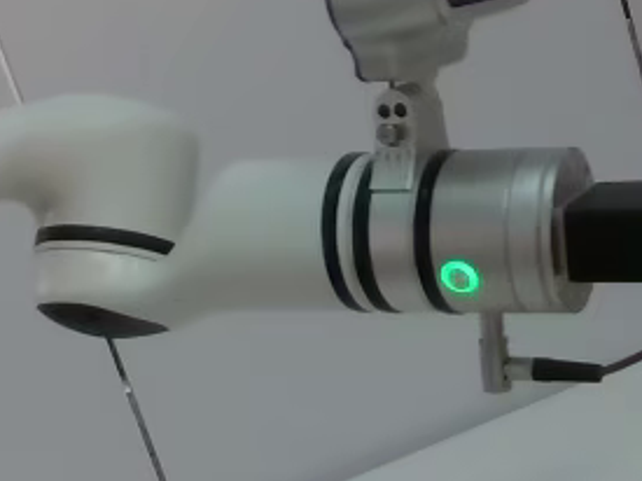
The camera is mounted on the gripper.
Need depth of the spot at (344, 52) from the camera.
Approx. 94.7 centimeters

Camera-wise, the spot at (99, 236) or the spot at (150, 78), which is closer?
The spot at (99, 236)

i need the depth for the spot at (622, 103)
Approx. 99.5 centimeters

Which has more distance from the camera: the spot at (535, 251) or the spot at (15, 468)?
The spot at (15, 468)

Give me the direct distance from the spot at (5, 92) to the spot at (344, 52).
Approx. 21.5 centimeters

